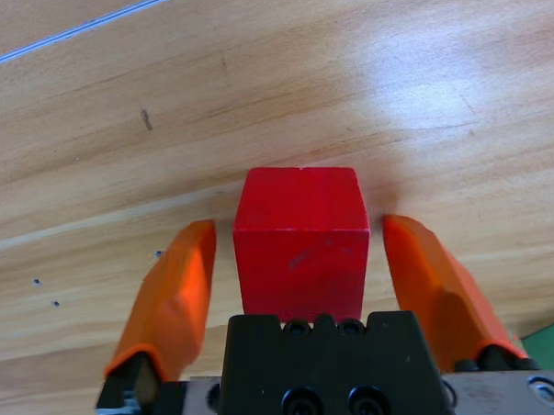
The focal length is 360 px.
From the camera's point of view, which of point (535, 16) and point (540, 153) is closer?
point (535, 16)

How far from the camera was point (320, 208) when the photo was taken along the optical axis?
0.369 feet

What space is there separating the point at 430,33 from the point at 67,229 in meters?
0.162

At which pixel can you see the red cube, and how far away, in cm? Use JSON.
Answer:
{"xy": [300, 239], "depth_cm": 10.5}

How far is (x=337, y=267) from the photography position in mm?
109

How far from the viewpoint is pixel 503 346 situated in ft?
0.269

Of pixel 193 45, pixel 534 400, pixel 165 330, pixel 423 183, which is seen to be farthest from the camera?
pixel 423 183

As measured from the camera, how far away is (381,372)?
0.066 m

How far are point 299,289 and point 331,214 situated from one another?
0.026 m

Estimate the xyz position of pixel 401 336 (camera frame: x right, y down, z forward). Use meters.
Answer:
(0.025, 0.026, 0.072)

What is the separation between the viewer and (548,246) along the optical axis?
15.0 cm

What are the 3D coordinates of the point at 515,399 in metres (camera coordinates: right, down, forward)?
(0.045, 0.036, 0.067)

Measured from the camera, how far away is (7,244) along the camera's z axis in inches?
6.58

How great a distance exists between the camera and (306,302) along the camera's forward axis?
11.6 centimetres

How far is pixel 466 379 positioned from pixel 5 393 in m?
0.290

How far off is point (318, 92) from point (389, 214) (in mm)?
57

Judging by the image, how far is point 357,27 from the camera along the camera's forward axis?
11.1cm

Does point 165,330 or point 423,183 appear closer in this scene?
point 165,330
